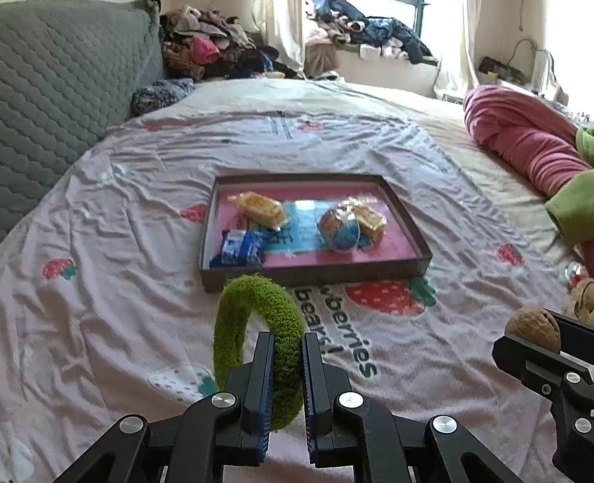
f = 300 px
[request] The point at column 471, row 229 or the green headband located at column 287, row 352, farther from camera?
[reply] The farther one is the point at column 471, row 229.
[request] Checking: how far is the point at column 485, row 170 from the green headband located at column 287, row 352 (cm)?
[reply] 84.7 centimeters
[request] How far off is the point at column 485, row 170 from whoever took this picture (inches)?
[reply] Maybe 28.2 inches.
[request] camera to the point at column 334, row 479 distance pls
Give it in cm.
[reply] Roughly 18.1 centimeters from the viewpoint.
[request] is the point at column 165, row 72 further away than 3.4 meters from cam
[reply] no
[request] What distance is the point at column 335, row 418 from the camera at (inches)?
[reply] Depth: 2.9 inches.
